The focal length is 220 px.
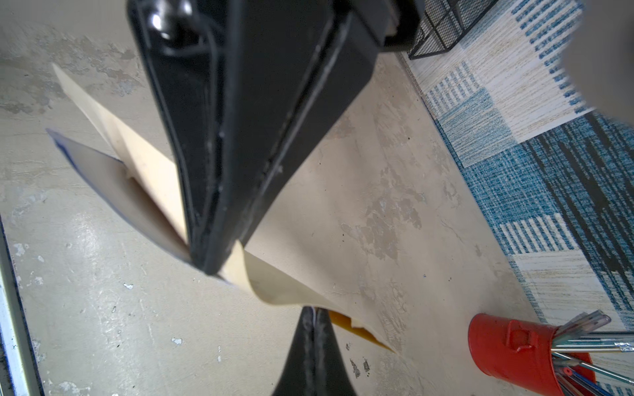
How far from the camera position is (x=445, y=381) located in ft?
1.190

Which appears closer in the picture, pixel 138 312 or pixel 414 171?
pixel 138 312

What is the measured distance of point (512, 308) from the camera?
46.0 centimetres

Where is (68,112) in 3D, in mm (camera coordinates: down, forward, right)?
(-100, 283, -313)

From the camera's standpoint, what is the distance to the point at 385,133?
47.1 centimetres

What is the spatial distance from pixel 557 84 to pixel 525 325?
379mm

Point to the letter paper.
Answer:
(99, 175)

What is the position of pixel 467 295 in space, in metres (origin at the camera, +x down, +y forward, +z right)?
(0.178, 0.427, 0.295)

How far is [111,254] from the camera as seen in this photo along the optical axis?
10.18 inches

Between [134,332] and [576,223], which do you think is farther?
[576,223]

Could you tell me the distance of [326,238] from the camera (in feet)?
1.177

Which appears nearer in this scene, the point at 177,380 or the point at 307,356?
the point at 307,356

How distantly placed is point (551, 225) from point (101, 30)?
0.843 meters

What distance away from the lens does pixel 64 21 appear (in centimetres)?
31.2

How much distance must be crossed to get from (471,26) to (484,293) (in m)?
0.489

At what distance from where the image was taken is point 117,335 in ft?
0.793

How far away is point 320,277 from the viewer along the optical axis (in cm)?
33.8

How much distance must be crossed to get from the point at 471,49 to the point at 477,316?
1.637 ft
